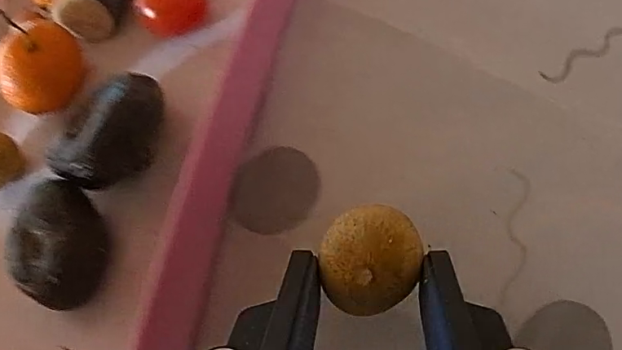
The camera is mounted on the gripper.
Starting above the red tomato located at x=168, y=2, does the gripper need to move right in the image to reach the small yellow fruit located at x=372, y=248? Format: JSON
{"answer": "yes"}

If the camera were focused on the small yellow fruit located at x=372, y=248, would switching to the red tomato located at x=168, y=2 mean focusing farther away? Format: JSON
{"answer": "yes"}

Flicking between left and right images of a stereo camera here, which would appear to jump less: the small yellow fruit located at x=372, y=248 or the red tomato located at x=168, y=2? Format: JSON
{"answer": "the red tomato"}

To put a marker next to the small yellow fruit located at x=372, y=248 on the side farthest from the red tomato located at x=168, y=2, should it go on the left or right of the small yellow fruit located at x=372, y=248 in the photo? Format: JSON
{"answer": "right"}

